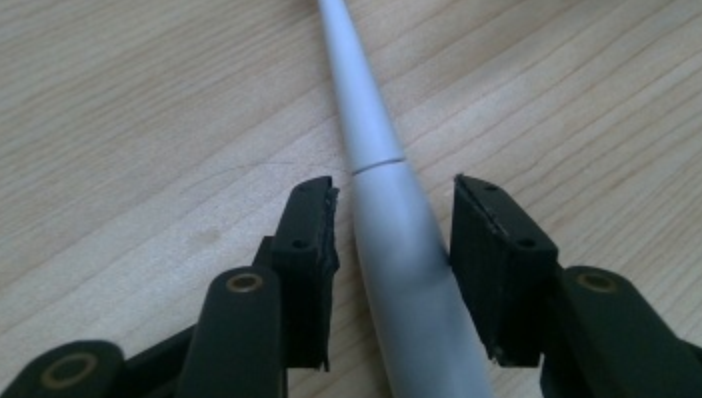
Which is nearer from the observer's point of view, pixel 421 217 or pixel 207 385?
pixel 207 385

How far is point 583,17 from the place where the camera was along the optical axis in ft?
0.45

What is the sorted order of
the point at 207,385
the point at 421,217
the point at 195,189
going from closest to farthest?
the point at 207,385 < the point at 421,217 < the point at 195,189

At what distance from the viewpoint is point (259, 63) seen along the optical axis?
13.1 centimetres

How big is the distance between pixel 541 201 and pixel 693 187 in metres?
0.05

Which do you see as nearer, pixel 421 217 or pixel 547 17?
pixel 421 217

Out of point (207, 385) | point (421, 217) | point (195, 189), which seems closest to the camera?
point (207, 385)

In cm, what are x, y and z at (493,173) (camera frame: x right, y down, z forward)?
(4.3, -0.8, 13.2)

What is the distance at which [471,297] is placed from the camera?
0.09 meters

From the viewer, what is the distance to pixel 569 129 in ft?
0.44

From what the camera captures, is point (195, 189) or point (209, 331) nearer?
point (209, 331)

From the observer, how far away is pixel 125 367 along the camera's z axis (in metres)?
0.06

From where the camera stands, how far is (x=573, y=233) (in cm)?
13.1

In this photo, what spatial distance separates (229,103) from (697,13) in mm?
154

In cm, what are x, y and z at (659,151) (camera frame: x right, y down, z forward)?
(9.6, -1.5, 13.5)

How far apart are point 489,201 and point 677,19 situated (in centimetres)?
11.2

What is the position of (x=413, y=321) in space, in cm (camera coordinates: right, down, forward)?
(1.3, 2.5, 9.0)

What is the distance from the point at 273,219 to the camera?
127 millimetres

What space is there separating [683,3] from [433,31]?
8.4 centimetres

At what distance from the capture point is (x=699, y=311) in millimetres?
131

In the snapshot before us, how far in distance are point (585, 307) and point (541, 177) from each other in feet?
0.25

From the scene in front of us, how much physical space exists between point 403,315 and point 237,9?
0.339 ft

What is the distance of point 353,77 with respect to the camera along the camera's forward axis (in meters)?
0.12
